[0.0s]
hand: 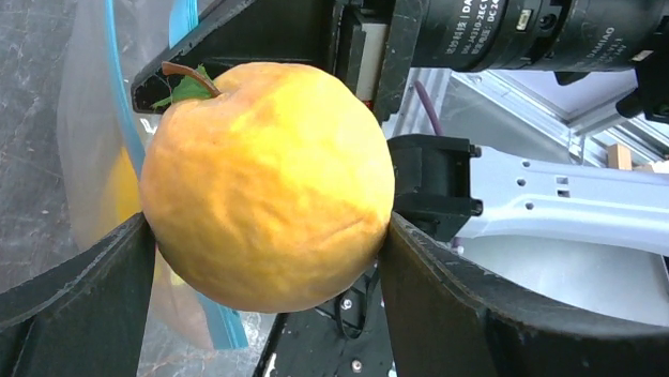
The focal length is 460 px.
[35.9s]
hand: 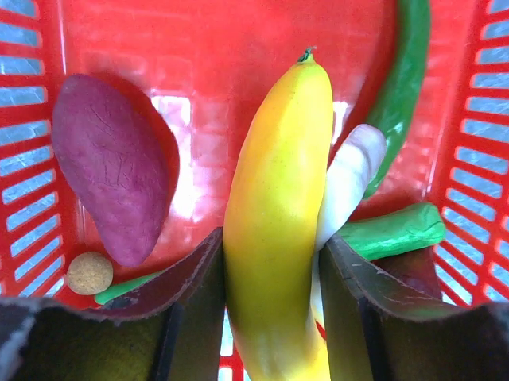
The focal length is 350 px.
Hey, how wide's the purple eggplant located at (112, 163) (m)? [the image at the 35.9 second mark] About 0.054 m.
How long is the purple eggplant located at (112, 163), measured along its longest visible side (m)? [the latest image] Approximately 0.101 m.
